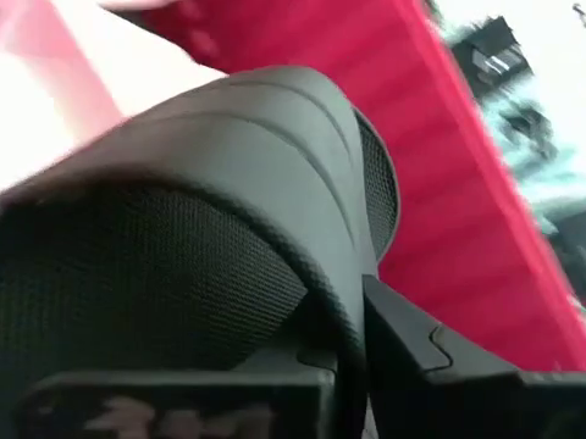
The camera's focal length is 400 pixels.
How far is pixel [403, 156] from me, looking through this camera? 231mm
Now find how far pixel [403, 156] is from pixel [423, 342]. 181mm
Tell me the distance from the viewpoint to pixel [189, 334]. 112mm
Estimate the true distance between pixel [189, 334] and pixel [171, 224]. 31mm
Judging from the image, how far is pixel [230, 276] from pixel [562, 50]? 3144mm
Pixel [171, 224] or pixel [423, 342]: which one is nearer the camera? pixel [423, 342]
Guess how far pixel [230, 276] is from the lens. 114mm
